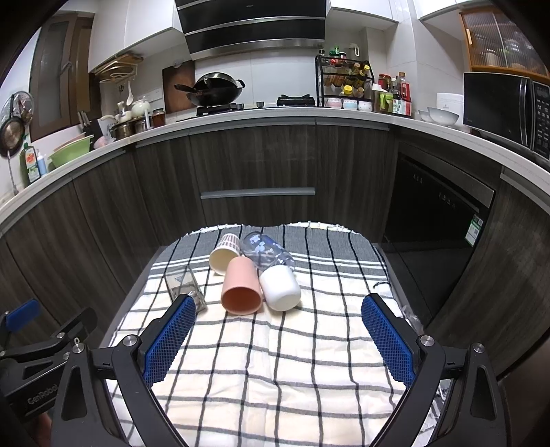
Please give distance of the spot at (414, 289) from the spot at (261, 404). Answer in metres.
0.807 m
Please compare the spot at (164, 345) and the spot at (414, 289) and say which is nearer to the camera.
The spot at (164, 345)
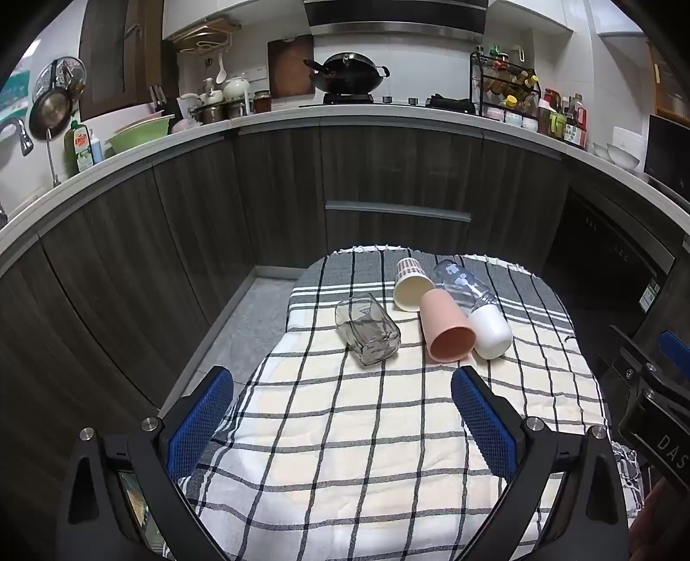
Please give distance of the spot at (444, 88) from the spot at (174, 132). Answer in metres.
1.401 m
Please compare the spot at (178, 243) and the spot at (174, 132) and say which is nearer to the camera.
The spot at (178, 243)
